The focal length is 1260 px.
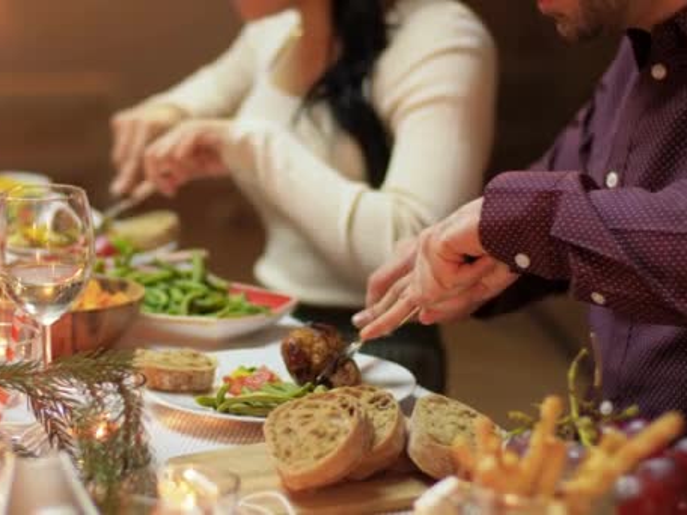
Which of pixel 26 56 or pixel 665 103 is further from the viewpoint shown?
pixel 26 56

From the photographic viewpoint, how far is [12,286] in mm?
1201

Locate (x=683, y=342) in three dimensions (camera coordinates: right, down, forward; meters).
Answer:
(0.38, 0.10, 1.43)

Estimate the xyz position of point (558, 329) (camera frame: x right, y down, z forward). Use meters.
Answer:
(0.73, 0.24, 4.30)

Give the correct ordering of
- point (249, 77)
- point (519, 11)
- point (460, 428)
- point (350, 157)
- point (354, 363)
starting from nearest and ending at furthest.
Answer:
point (460, 428)
point (354, 363)
point (350, 157)
point (249, 77)
point (519, 11)

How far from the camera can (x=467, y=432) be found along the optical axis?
110 cm

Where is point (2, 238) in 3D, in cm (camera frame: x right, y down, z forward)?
(-33, -2, 120)

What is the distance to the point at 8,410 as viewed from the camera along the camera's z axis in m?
1.25

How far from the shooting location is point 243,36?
272 cm

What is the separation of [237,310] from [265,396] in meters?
0.40

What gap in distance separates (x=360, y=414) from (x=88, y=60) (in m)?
4.80

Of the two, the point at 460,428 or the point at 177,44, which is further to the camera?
the point at 177,44

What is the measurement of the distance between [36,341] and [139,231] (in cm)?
89

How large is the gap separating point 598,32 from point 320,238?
2.39ft

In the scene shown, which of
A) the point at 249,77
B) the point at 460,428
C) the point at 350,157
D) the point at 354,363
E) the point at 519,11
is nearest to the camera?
the point at 460,428

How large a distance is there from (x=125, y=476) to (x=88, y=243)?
0.35 metres

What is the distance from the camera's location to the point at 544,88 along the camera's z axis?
4.95 m

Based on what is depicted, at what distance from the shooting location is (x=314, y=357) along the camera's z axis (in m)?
1.33

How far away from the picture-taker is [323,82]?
228cm

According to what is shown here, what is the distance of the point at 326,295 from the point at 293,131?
1.01 ft

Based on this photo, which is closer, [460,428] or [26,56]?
[460,428]

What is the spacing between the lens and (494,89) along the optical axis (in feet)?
7.39

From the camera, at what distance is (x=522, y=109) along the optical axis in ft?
16.3
